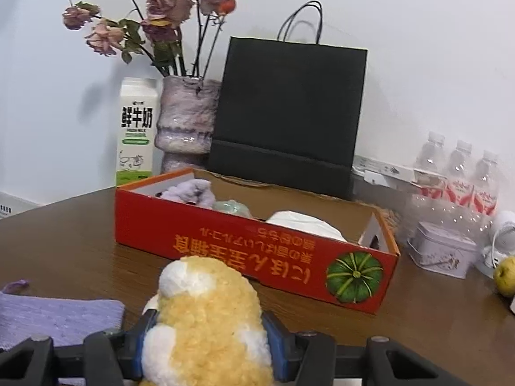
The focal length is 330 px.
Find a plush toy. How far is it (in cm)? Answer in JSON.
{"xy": [205, 351], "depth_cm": 10.2}
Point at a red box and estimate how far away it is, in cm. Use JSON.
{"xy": [351, 272], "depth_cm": 31.1}
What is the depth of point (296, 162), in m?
0.531
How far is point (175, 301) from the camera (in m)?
0.129
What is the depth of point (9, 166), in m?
1.039
